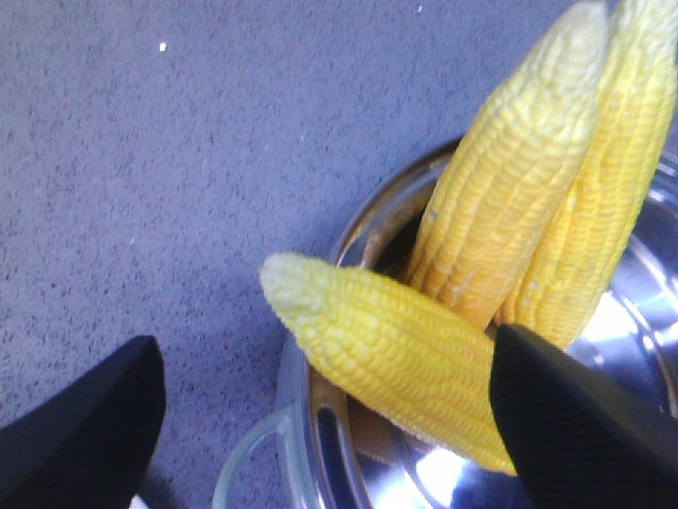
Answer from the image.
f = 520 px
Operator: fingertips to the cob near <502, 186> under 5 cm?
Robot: no
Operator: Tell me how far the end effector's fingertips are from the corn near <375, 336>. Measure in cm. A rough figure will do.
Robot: 5
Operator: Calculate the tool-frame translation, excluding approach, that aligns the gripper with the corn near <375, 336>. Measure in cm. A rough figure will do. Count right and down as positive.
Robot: 2, 2
